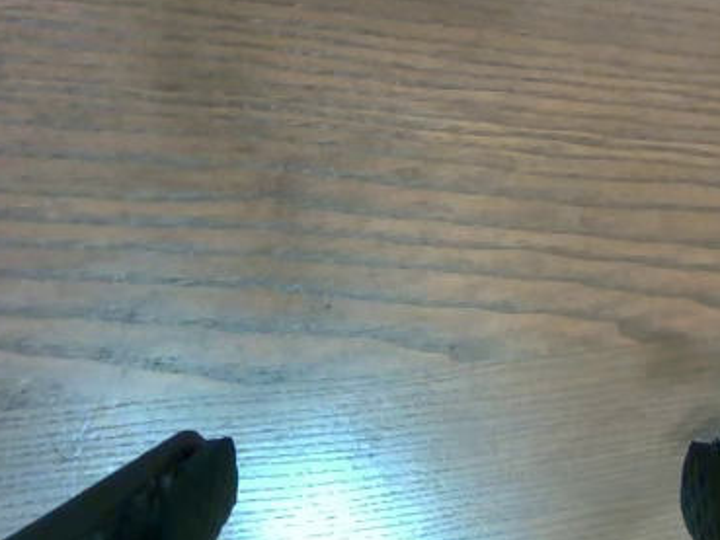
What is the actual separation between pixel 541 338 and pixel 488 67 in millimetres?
117

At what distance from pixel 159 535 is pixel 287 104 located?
0.178m

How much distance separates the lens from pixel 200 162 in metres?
0.235

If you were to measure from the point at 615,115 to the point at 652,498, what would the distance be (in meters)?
0.185

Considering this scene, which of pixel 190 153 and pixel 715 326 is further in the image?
pixel 715 326

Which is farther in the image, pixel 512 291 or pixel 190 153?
pixel 512 291

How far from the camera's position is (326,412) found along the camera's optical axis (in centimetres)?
25.7

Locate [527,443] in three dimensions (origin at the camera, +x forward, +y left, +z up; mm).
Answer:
(276, -75, -77)

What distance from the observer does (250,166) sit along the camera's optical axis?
0.238 metres

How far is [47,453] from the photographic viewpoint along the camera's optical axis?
0.241 m

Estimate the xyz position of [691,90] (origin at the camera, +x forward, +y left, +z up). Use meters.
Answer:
(0.266, -0.151, 0.082)

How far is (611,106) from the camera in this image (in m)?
0.260

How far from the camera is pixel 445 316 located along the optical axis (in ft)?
0.855

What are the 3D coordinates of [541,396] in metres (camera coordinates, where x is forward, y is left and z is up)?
(0.274, -0.081, -0.056)

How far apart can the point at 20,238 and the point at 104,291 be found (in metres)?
0.031

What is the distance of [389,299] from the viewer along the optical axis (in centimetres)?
25.5

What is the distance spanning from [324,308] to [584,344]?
0.384 feet

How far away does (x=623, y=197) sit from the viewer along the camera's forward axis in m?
0.267

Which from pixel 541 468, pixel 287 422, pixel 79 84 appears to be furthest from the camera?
pixel 541 468

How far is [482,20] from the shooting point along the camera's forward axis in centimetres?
24.5

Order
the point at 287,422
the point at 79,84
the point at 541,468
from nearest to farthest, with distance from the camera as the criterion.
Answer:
1. the point at 79,84
2. the point at 287,422
3. the point at 541,468

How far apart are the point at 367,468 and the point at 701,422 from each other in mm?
167

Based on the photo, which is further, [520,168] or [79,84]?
[520,168]
